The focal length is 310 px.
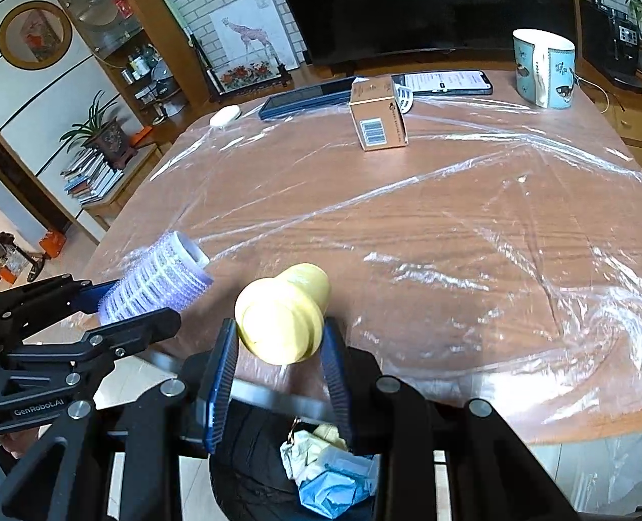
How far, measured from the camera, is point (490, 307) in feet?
0.584

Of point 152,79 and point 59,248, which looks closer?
point 152,79

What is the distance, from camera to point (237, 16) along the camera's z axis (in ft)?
4.278

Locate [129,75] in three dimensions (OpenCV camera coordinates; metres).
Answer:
(-1.224, -1.239, 1.503)

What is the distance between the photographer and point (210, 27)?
1374 millimetres

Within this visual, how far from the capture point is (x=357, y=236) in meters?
0.245

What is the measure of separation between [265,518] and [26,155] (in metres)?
1.902

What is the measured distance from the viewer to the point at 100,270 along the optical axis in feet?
1.096

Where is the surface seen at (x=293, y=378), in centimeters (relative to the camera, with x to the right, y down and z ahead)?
(-1.7, 7.6, 19.1)

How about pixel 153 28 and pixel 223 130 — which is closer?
pixel 223 130

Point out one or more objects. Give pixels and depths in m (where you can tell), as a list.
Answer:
- dark blue flat case [305, 99]: 0.393 m
- phone [447, 83]: 0.341 m
- cardboard box [379, 119]: 0.276 m
- yellow stopper [282, 319]: 0.111 m
- pale blue mug [544, 68]

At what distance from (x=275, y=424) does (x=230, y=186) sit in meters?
0.326

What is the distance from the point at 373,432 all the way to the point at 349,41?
4.557ft

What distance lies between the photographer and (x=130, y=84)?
155.4 cm

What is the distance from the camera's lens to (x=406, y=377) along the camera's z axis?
17.1 cm

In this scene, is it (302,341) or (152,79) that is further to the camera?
(152,79)

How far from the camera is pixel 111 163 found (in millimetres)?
1396

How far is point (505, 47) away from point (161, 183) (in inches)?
53.46
